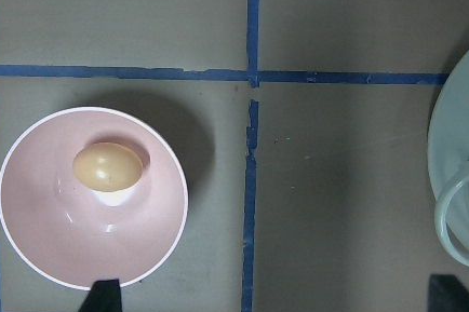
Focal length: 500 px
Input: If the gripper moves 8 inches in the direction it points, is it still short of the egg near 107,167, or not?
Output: Yes.
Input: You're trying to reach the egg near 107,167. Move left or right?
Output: Left.
